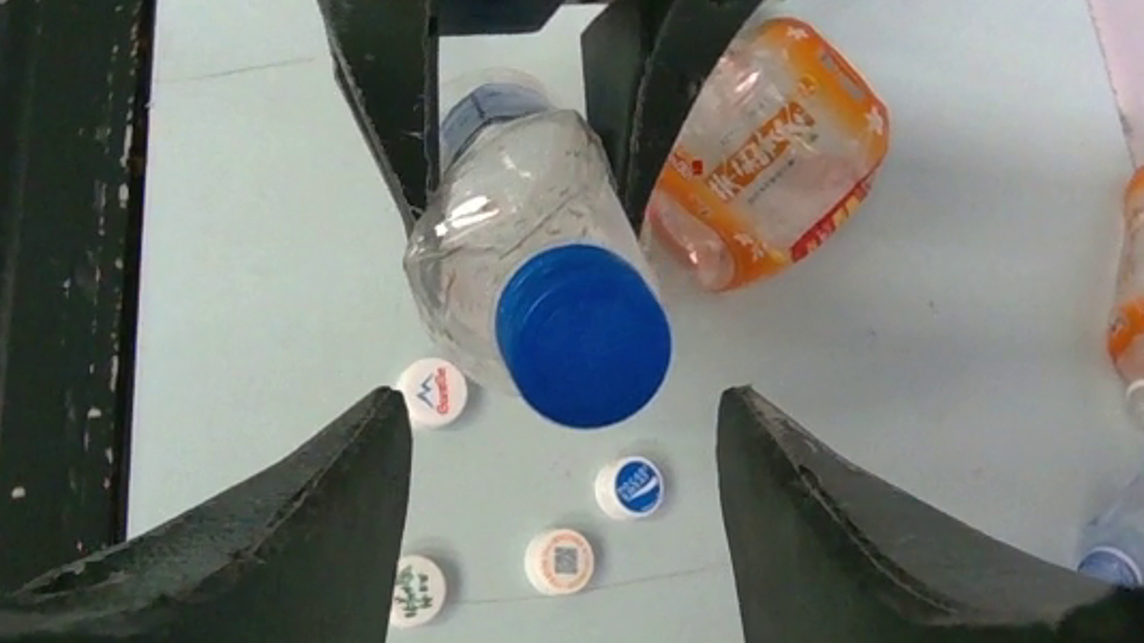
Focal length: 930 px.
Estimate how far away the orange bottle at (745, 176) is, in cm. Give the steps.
Real span ~ 14.0 cm
Endpoints: (671, 250), (852, 70)
Apparent span = sqrt((852 - 671)**2 + (250 - 70)**2) = 255 px
Depth = focal length * real span / apparent span = 930 * 14.0 / 255 = 51.1 cm
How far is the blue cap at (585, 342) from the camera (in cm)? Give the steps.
Real span ~ 3.2 cm
Endpoints: (542, 254), (624, 419)
Apparent span = sqrt((624 - 542)**2 + (419 - 254)**2) = 184 px
Depth = focal length * real span / apparent span = 930 * 3.2 / 184 = 16.2 cm
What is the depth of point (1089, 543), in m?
0.554
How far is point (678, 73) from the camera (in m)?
0.215
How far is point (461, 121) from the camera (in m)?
0.242
